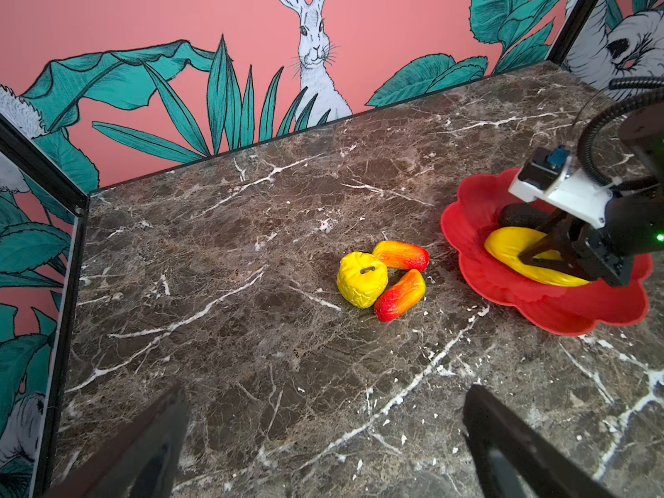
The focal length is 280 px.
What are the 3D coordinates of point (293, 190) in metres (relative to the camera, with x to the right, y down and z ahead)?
(-0.073, -0.103, 0.515)

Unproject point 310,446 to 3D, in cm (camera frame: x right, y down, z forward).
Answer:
(-2.5, 20.6, 31.8)

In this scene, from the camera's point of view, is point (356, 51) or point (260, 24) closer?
point (260, 24)

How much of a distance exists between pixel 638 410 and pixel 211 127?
2.419 ft

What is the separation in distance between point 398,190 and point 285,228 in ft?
0.70

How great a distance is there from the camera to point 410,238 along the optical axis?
454mm

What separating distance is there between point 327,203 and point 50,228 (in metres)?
0.49

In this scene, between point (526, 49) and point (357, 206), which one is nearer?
point (357, 206)

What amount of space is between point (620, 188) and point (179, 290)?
542 millimetres

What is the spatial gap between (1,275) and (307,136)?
527 mm

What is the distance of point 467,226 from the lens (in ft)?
1.41

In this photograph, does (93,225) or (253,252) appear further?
(93,225)

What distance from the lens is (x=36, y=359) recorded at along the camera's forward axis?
0.39 meters

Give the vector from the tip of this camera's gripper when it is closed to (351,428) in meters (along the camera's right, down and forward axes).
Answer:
(0.025, 0.143, 0.230)

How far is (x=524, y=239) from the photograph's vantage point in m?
0.36

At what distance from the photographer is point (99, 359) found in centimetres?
37.1

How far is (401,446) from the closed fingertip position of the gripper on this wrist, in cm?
28.1

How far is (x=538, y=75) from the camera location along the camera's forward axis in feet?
2.24

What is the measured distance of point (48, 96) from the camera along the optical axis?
16.58 inches

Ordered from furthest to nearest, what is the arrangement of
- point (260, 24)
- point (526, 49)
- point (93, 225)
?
1. point (526, 49)
2. point (93, 225)
3. point (260, 24)

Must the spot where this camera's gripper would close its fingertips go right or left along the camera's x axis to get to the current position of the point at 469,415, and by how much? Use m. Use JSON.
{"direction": "right", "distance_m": 0.049}

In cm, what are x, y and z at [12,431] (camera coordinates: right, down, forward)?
(-39.1, 20.9, 33.9)

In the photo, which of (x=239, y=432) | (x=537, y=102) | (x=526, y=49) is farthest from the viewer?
(x=526, y=49)

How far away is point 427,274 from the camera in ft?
1.38

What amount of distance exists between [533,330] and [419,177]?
28.6cm

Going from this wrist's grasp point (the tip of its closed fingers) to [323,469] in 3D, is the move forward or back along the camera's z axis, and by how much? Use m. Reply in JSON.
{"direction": "forward", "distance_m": 0.212}

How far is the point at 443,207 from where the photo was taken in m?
0.48
